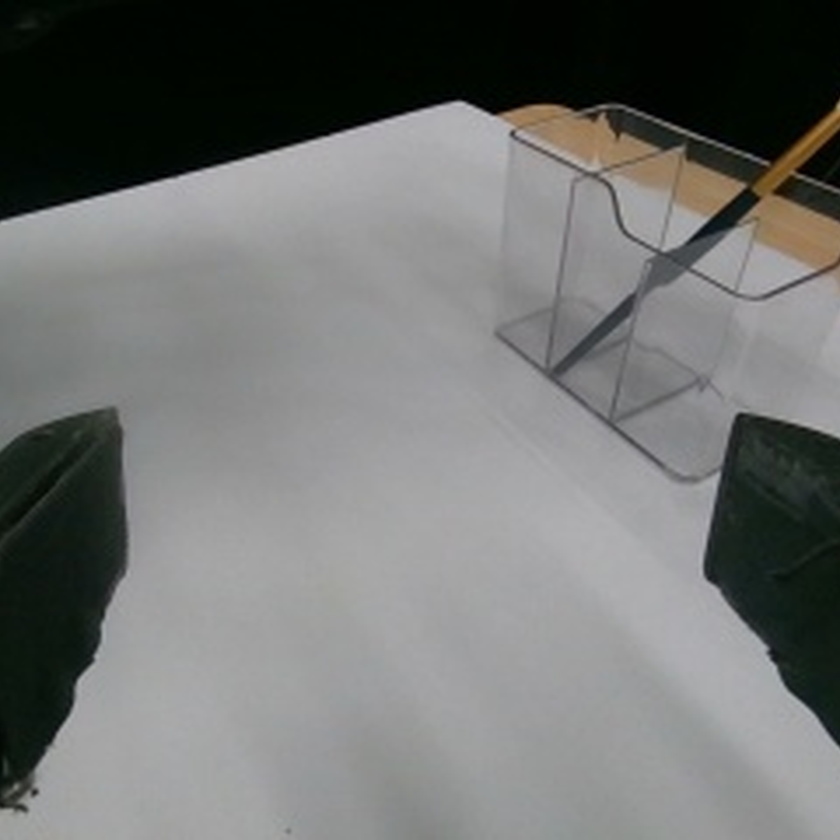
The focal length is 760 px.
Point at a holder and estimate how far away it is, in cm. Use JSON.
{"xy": [726, 299], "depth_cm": 24.5}
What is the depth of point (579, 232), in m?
0.294
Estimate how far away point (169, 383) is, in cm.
36.6
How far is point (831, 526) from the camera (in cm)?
7.0
